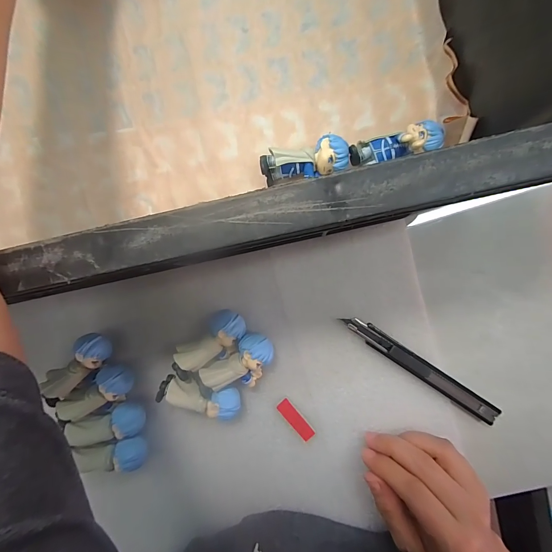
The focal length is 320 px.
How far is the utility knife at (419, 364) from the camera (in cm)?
25.2
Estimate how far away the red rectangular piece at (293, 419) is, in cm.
25.7
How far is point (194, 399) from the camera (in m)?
0.24
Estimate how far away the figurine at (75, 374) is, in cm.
25.6
